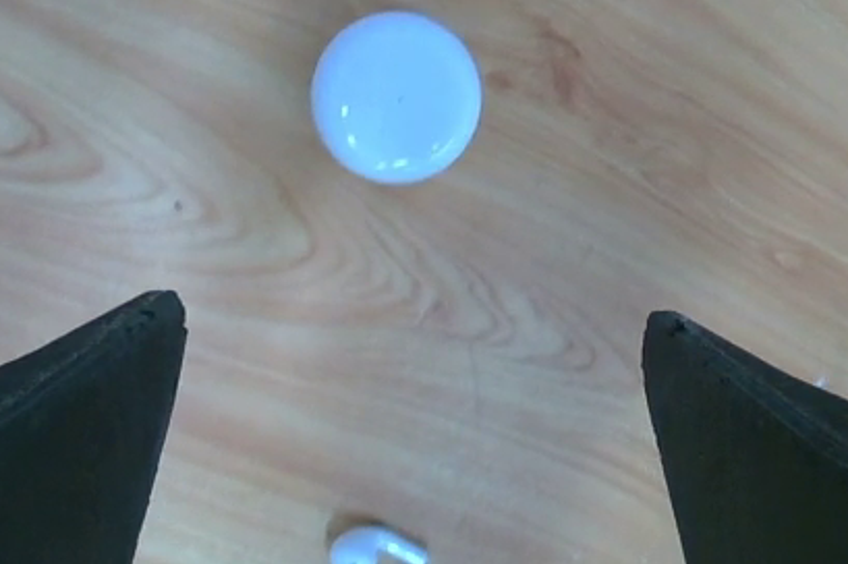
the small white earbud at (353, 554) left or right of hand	left
